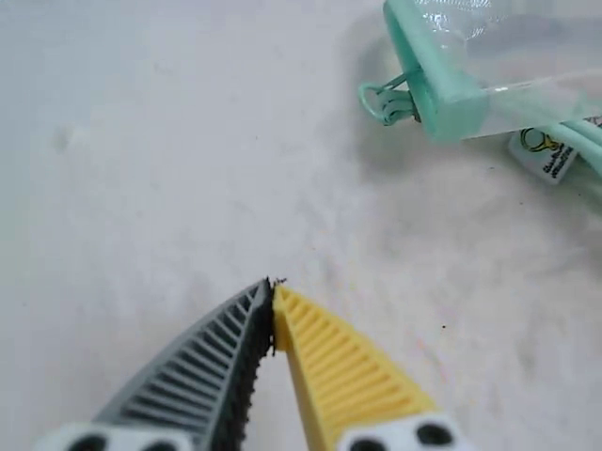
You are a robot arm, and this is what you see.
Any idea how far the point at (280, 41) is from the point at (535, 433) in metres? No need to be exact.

0.24

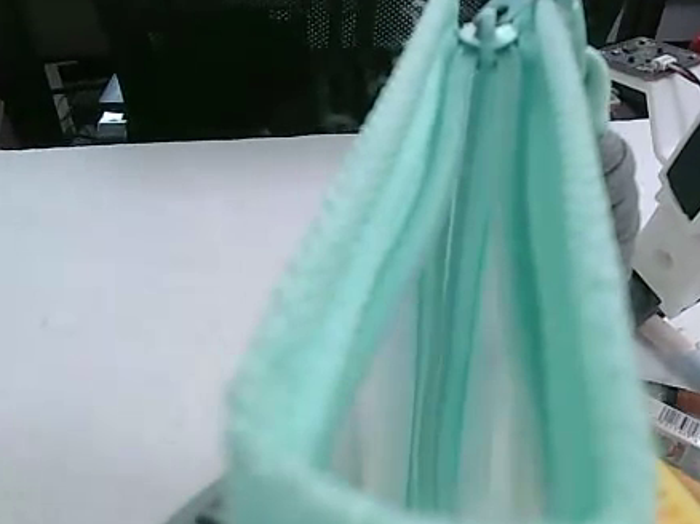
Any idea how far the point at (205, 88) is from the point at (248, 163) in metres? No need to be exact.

0.18

